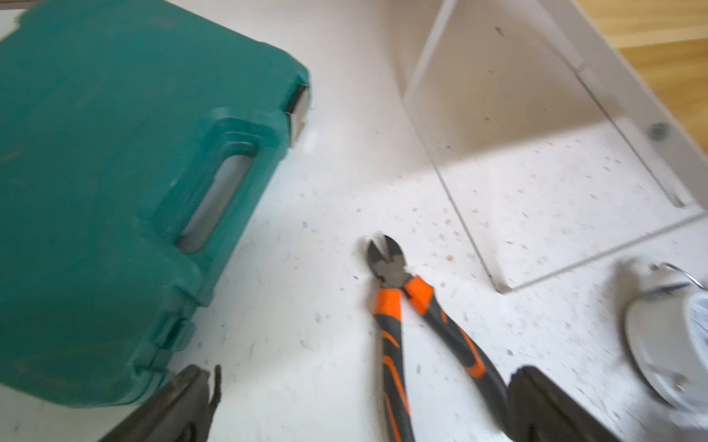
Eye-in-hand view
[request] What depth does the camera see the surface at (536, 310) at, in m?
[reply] 0.262 metres
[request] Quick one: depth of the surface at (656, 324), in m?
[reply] 0.250 metres
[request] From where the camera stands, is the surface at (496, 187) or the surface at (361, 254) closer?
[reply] the surface at (361, 254)
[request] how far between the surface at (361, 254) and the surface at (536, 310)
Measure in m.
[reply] 0.156 metres
